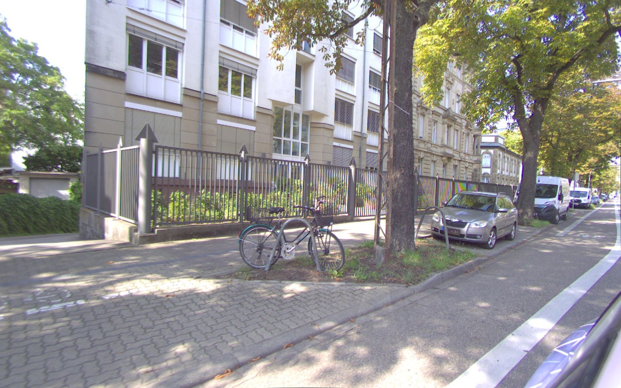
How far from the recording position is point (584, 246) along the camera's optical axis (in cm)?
898

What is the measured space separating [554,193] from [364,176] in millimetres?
11191

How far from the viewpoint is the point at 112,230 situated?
26.3ft

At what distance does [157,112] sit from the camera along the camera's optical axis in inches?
497

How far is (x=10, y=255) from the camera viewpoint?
5.34 m

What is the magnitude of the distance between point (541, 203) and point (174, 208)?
688 inches

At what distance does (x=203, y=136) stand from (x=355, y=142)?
11322mm

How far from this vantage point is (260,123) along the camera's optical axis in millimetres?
16120

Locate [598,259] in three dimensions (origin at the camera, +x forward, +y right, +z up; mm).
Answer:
(7280, 6619, -1513)

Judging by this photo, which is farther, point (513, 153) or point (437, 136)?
point (513, 153)

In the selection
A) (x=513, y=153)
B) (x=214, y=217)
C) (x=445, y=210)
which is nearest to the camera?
(x=445, y=210)

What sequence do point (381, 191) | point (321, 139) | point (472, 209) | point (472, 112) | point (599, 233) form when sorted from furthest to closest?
point (321, 139) → point (472, 112) → point (599, 233) → point (472, 209) → point (381, 191)

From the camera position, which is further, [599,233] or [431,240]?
[599,233]

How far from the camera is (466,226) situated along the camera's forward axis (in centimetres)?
853

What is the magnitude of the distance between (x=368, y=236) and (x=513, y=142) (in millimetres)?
75891

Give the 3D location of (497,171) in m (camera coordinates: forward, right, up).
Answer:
(47.99, 28.65, 2.69)

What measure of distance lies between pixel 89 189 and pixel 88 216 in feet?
3.35

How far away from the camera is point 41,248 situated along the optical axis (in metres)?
6.00

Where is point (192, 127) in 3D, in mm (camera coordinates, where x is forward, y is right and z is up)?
(13599, -4807, 2558)

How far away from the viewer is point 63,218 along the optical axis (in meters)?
17.4

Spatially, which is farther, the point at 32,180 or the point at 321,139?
the point at 32,180

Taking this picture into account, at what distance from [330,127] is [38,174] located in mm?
19972

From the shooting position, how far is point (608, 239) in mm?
10547
